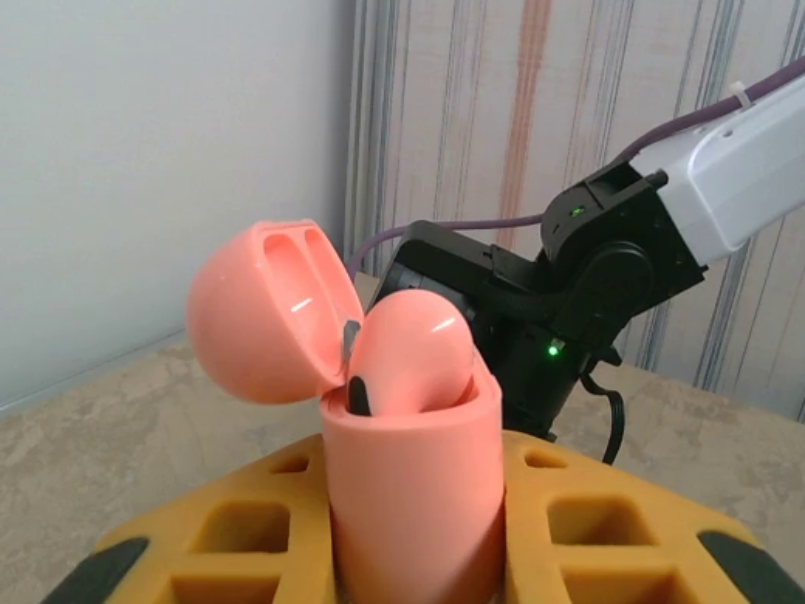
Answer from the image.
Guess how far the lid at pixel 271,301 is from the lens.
0.064 m.
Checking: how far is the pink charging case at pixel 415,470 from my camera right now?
0.061 m.
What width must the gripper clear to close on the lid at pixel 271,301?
0.021 m.
